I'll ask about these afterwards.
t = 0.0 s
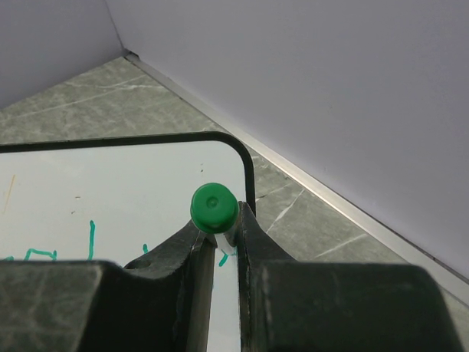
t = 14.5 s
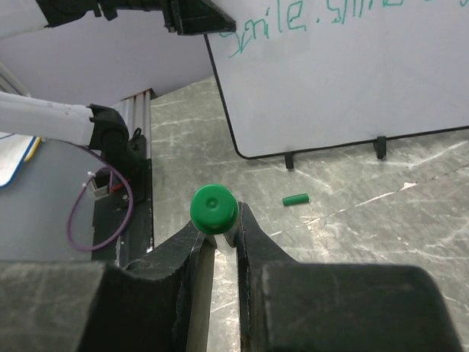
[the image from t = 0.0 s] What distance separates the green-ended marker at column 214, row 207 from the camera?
around 92 mm

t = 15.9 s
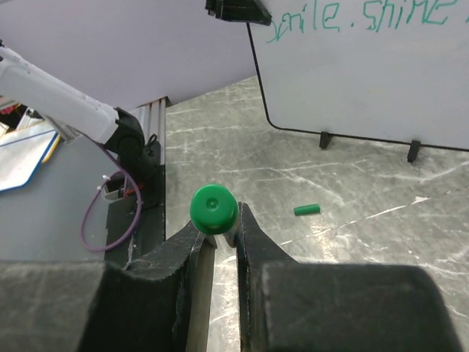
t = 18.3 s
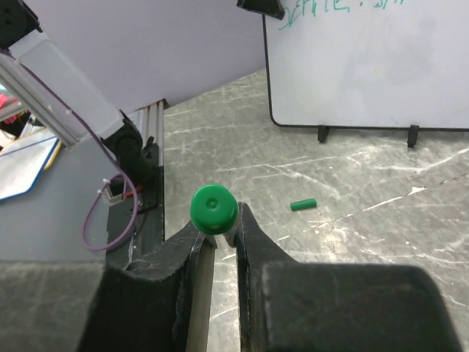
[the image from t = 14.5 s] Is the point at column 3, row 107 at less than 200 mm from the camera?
no

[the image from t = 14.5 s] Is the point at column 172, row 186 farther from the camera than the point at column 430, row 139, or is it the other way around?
the point at column 172, row 186

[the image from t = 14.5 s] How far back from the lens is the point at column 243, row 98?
around 504 mm

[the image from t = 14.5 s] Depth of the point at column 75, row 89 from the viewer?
around 808 mm

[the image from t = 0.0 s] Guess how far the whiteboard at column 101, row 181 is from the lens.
around 199 mm

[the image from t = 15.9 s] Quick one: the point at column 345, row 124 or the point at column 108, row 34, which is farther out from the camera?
the point at column 108, row 34

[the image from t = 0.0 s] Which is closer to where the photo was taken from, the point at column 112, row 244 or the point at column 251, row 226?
the point at column 251, row 226

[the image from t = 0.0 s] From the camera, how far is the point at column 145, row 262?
around 78 mm

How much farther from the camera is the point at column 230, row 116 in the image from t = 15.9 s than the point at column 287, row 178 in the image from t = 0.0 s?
315 mm

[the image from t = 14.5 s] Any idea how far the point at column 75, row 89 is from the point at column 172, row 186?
around 451 mm

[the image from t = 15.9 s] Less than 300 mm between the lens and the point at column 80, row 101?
no

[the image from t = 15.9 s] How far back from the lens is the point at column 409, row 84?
around 448 mm

